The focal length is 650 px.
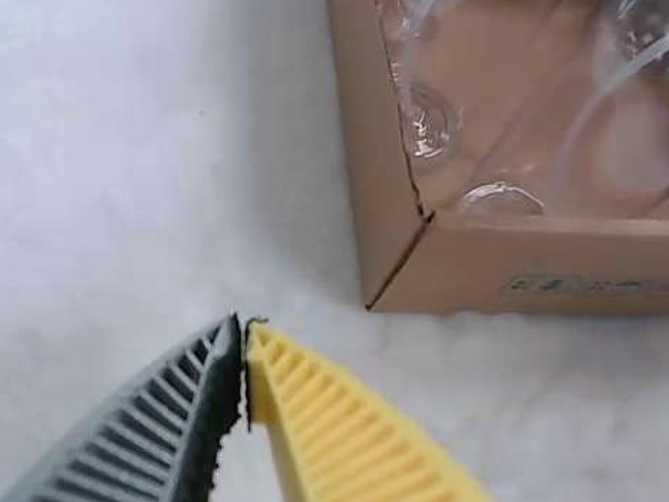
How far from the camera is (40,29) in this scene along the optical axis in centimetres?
22.3

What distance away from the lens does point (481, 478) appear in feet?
0.562

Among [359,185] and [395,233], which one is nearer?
[395,233]

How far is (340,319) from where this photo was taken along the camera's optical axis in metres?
0.186

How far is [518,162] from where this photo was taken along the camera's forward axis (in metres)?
0.229

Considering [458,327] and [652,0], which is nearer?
[652,0]

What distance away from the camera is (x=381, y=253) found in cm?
17.8

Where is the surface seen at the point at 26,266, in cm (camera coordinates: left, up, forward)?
(8.6, -0.4, 17.6)

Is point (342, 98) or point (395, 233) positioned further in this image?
point (342, 98)

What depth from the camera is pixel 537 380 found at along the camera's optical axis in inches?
7.38

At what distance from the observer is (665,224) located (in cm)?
16.0

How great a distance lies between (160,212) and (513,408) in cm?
11.6

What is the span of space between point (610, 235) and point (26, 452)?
14.8cm

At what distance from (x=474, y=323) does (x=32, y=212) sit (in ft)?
0.438

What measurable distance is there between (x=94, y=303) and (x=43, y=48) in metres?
0.102

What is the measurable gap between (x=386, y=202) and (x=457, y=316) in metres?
0.044

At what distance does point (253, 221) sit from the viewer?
0.199m

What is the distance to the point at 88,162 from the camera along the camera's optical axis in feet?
0.650

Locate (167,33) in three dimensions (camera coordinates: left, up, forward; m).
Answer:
(0.062, 0.080, 0.235)

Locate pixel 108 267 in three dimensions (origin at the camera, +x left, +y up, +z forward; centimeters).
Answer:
(6.4, -0.5, 18.1)

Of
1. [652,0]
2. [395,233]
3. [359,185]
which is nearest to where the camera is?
[652,0]

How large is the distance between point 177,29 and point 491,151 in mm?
123

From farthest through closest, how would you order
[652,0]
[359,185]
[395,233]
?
1. [359,185]
2. [395,233]
3. [652,0]
